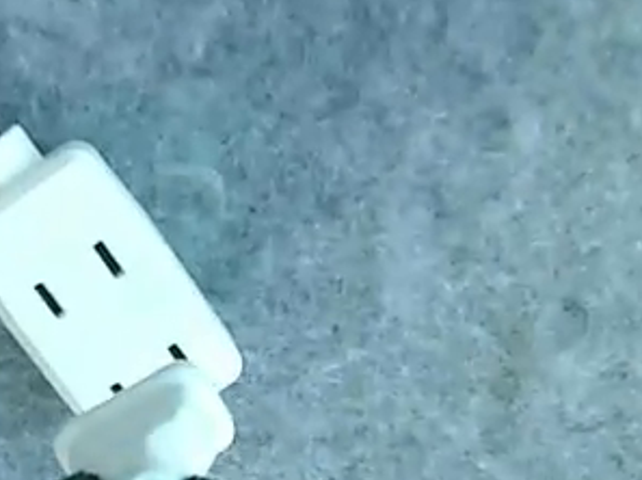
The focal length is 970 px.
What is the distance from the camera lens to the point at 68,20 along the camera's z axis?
0.169 m

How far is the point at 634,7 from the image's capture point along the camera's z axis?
196 mm

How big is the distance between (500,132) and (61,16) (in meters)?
0.084

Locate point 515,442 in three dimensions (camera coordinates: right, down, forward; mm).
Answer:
(40, 42, 203)

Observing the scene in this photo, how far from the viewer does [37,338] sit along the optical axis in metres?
0.156

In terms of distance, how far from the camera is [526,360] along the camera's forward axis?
0.200m

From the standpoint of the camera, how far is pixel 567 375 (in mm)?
203

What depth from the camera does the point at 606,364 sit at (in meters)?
0.205

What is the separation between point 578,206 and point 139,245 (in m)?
0.089

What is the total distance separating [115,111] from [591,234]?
3.77 inches

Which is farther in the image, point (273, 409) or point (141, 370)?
point (273, 409)

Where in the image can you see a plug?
[148,431]

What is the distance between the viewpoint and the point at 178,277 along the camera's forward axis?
161 millimetres

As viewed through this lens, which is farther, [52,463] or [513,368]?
[513,368]

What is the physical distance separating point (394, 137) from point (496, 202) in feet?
0.079

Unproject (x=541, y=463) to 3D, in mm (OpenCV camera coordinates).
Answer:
(45, 46, 205)

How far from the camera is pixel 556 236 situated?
0.198 metres

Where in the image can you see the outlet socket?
[96, 277]
